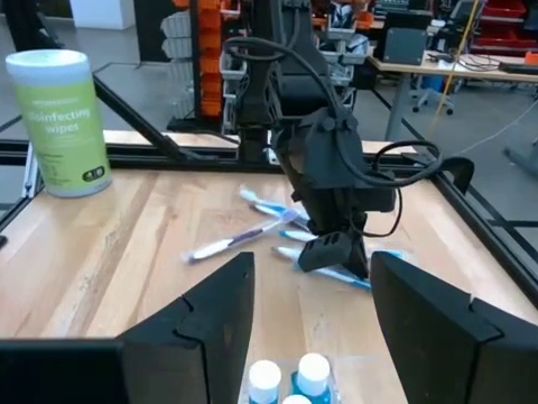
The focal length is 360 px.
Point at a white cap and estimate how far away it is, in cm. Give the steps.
Location: (265, 372)
Endpoints: (249, 382), (279, 382)
Size in the image = 279 - 249 = 30 px
True size ≈ 2.2 cm
Distance from the camera = focal length * true size / size in the image = 360 * 2.2 / 30 = 26.4 cm
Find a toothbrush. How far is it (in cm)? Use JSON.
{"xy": [216, 247], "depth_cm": 50.6}
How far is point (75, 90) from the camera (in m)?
0.52
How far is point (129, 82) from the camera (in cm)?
364.4
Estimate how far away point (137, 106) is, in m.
3.10
